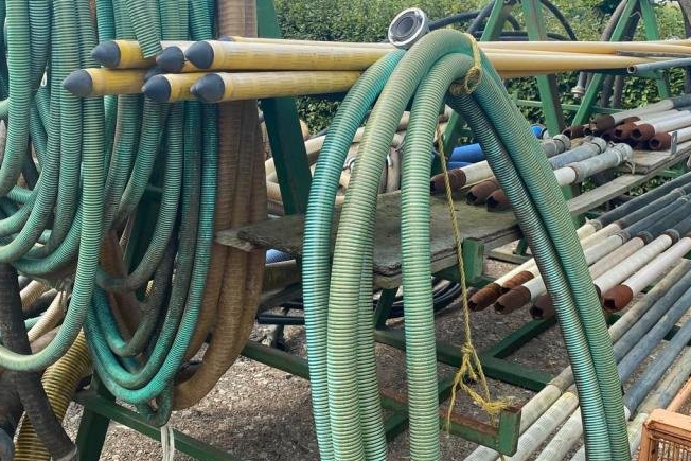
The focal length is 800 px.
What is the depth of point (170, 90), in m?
1.63
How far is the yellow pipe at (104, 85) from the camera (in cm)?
168.1
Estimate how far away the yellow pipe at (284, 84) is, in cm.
178.4
